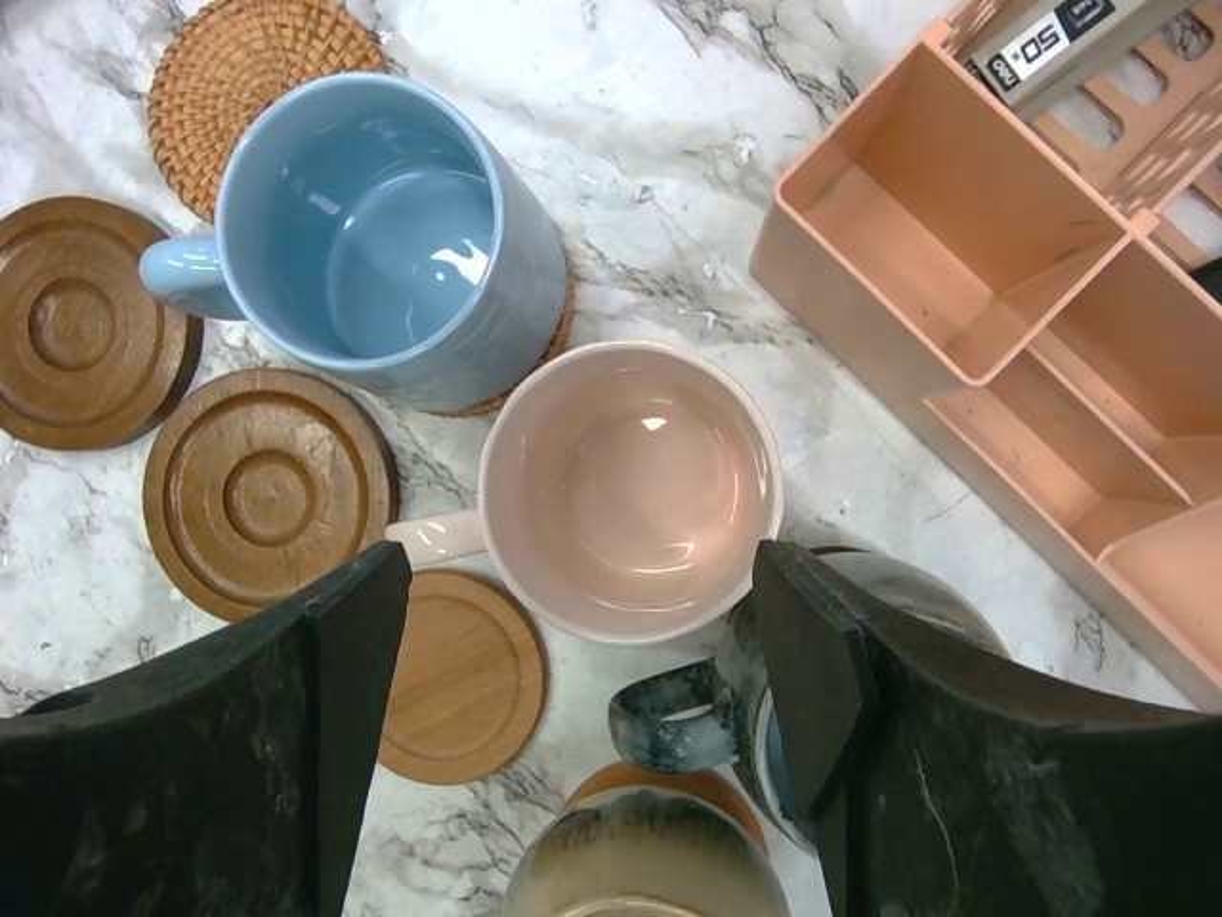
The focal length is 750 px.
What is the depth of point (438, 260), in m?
0.305
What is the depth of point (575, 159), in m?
0.311
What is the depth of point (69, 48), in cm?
33.0
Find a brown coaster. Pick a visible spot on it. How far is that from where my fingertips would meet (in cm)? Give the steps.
Where the fingertips would meet: at (580, 554), depth ≈ 14.9 cm
Brown coaster: at (100, 362), depth ≈ 32.1 cm
Forward = object depth - fingertip depth = 32.1 - 14.9 = 17.2 cm
Right of the fingertips ≈ -21.5 cm
Down from the fingertips ≈ -6.1 cm
Straight-line distance = √(forward² + right² + down²) = √(17.2² + (-21.5)² + (-6.1)²) = 28.2 cm
